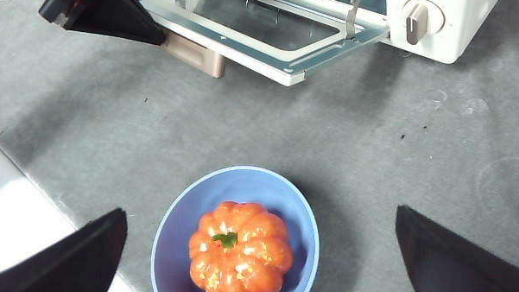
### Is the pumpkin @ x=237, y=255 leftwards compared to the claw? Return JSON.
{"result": true}

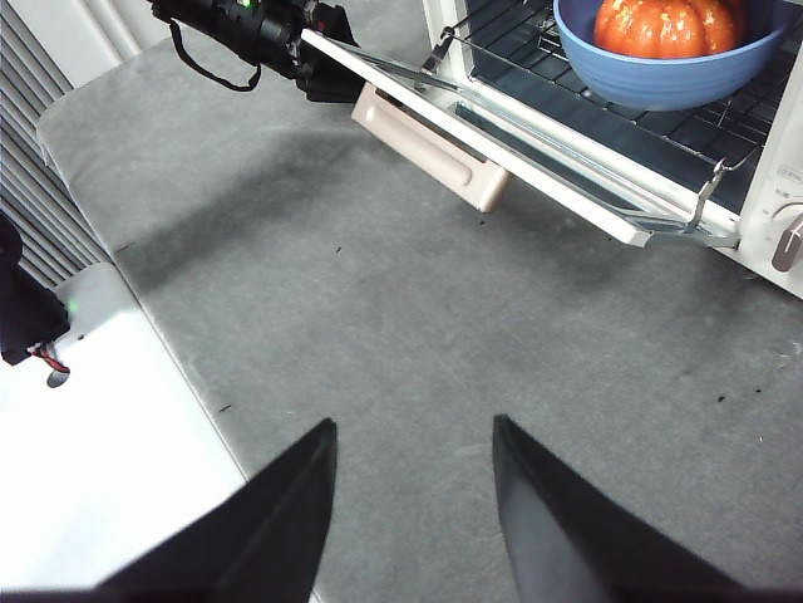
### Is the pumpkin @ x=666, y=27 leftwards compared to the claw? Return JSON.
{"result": false}

